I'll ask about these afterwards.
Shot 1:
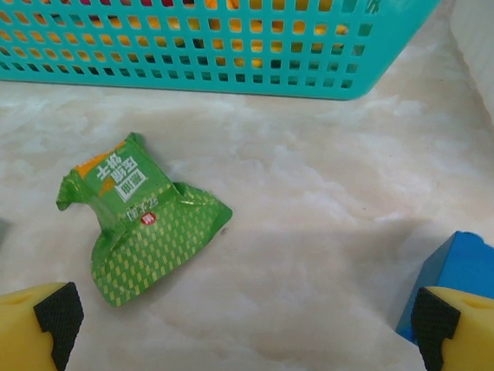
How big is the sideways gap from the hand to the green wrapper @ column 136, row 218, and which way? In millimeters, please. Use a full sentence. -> For the fingers to line up with the green wrapper @ column 136, row 218, the hand should shift 52 millimeters to the left.
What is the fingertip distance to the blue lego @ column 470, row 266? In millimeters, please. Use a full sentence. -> Right now, the blue lego @ column 470, row 266 is 87 millimeters from the gripper tips.
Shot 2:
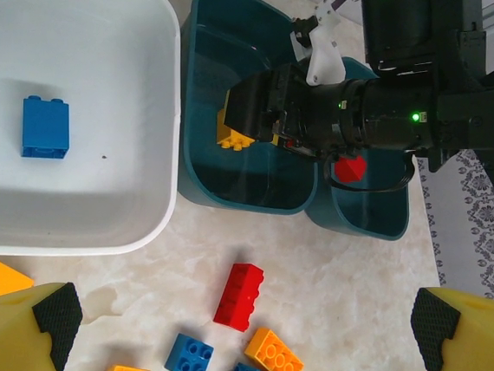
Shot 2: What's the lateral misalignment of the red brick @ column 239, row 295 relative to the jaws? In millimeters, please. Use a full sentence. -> Seen from the wrist camera, the red brick @ column 239, row 295 is offset from the fingertips by 6 millimeters to the left.
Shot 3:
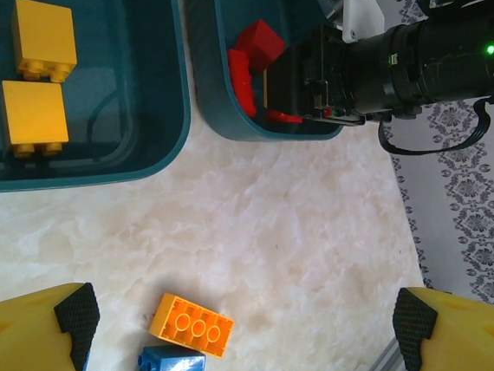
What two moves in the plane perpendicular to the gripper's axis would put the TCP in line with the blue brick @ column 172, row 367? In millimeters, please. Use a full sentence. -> To point right at the blue brick @ column 172, row 367, I need to shift 52 millimeters to the left and 158 millimeters down.
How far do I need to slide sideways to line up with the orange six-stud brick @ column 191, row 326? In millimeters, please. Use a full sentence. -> Measured left/right from the fingertips, the orange six-stud brick @ column 191, row 326 sits 43 millimeters to the left.
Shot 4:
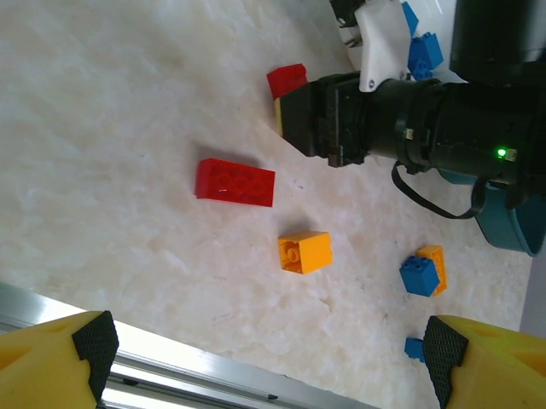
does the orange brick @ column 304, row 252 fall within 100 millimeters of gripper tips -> No
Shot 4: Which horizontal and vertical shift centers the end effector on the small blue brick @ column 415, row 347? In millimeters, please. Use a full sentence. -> Lining the jaws up with the small blue brick @ column 415, row 347 requires a translation of 192 millimeters to the right and 287 millimeters down.
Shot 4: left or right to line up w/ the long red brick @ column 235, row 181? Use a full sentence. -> To center on the long red brick @ column 235, row 181, the arm must translate left.
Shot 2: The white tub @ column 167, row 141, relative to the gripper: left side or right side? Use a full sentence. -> With the gripper as reference, the white tub @ column 167, row 141 sits to the left.
